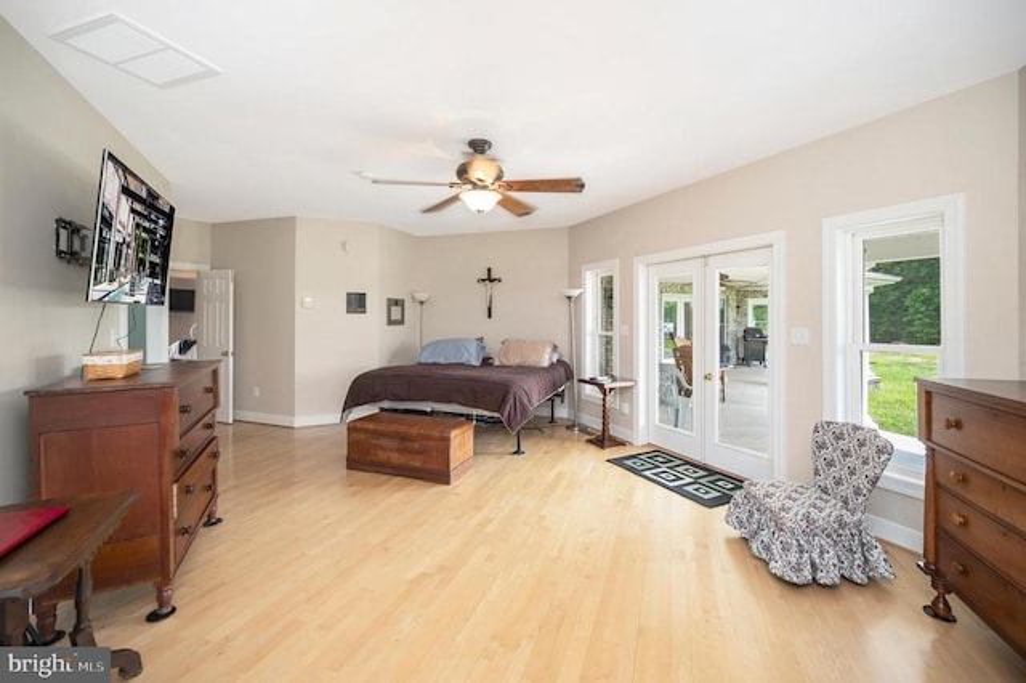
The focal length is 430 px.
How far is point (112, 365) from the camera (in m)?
1.988
